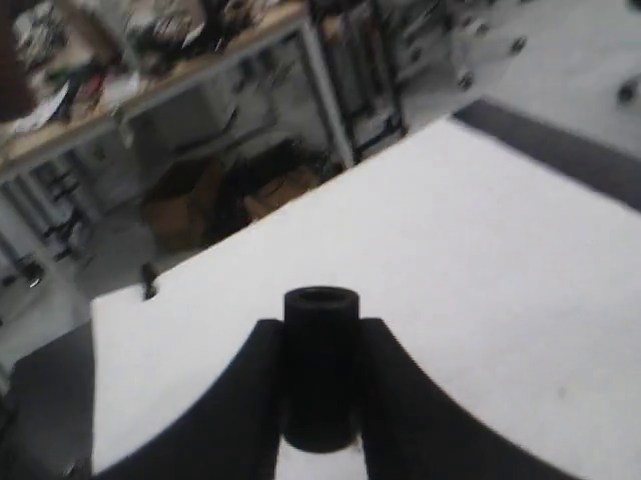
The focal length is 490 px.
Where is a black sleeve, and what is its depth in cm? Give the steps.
Position in the image: (321, 313)
Edge pixels: (321, 286), (321, 452)
Size in the image = 452 - 286 = 166 px
True size: about 3.5 cm
Distance = focal length * true size / size in the image = 490 * 3.5 / 166 = 10.3 cm
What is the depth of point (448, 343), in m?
0.46
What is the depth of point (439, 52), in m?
2.77
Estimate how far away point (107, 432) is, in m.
0.54
